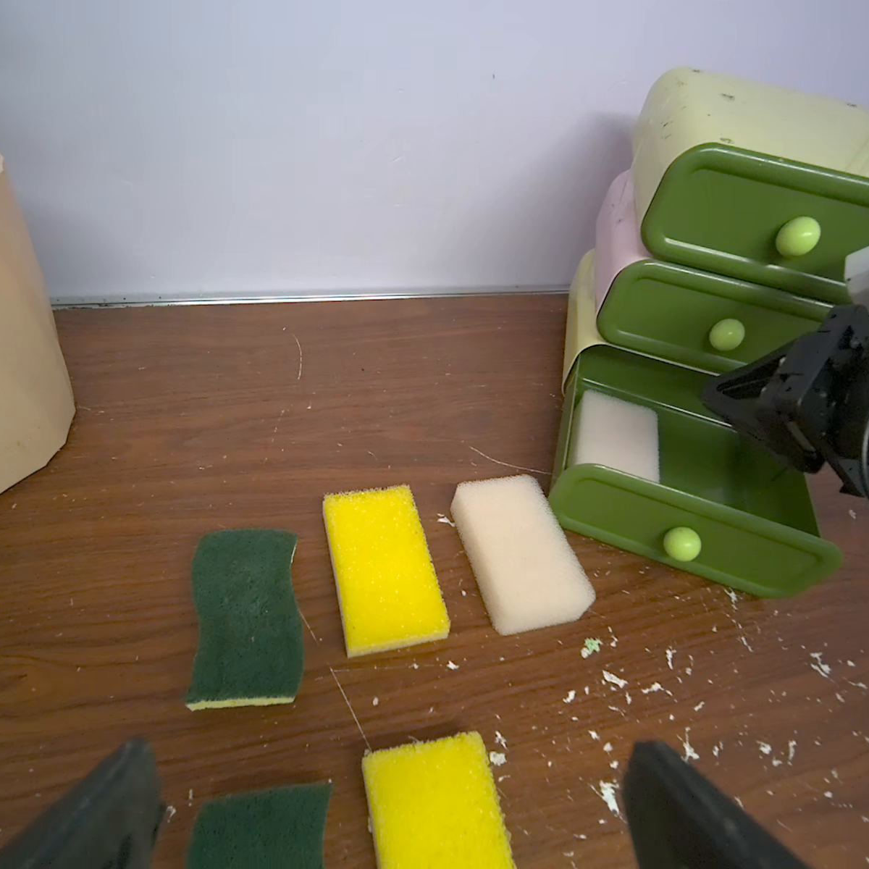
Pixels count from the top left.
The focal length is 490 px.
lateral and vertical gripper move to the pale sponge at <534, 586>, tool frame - Right by 104 mm / down by 136 mm
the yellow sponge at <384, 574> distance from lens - 341 mm
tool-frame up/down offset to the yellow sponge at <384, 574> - Down by 127 mm
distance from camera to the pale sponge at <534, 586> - 344 mm
